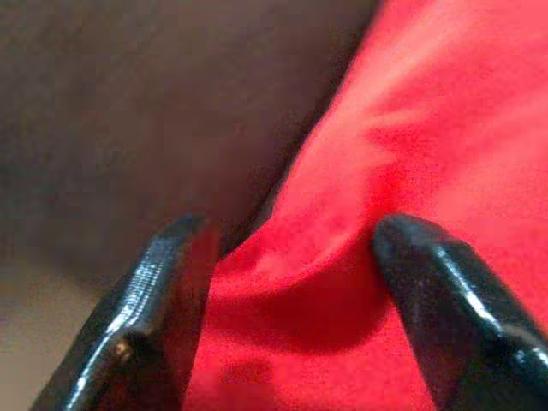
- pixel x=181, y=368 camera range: 7.0 centimetres.
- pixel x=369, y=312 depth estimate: 9.9 centimetres.
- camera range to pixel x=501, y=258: 9.0 centimetres.
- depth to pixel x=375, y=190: 10.9 centimetres.
